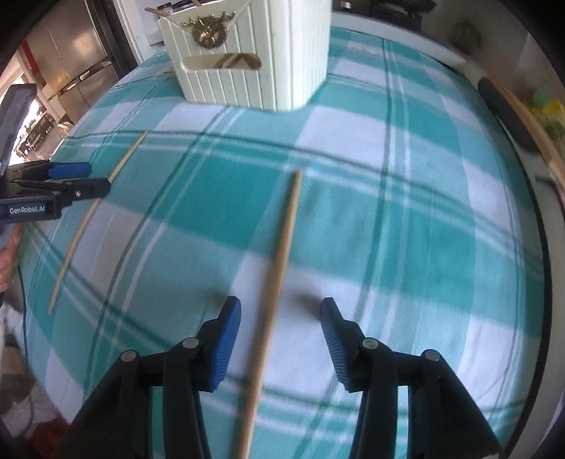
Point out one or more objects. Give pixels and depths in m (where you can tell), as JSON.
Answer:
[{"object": "cream ribbed utensil holder", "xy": [247, 71], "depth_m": 0.149}, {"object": "steel fridge", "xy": [71, 53]}]

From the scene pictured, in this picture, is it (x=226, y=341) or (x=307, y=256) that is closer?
(x=226, y=341)

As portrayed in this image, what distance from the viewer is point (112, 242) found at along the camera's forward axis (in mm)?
148

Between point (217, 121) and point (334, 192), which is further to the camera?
point (217, 121)

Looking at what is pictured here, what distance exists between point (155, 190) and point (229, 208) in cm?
7.6

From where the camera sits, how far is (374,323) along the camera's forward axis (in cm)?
11.8

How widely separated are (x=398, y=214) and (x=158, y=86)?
1.286 feet

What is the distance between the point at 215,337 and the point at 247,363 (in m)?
0.05

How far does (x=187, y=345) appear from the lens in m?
0.07

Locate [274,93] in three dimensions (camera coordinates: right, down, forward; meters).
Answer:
(-0.004, -0.140, 0.167)

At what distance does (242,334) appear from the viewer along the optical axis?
0.12 m

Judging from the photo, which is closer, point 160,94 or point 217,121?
point 217,121

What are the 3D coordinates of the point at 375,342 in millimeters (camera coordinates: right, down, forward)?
(39, 40, 75)

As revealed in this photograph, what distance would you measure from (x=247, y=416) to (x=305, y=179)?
0.17 m

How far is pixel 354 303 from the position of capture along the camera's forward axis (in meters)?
0.12

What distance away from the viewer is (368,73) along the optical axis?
0.23m

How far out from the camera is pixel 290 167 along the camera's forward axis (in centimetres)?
16.2

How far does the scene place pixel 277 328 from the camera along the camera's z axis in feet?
0.40
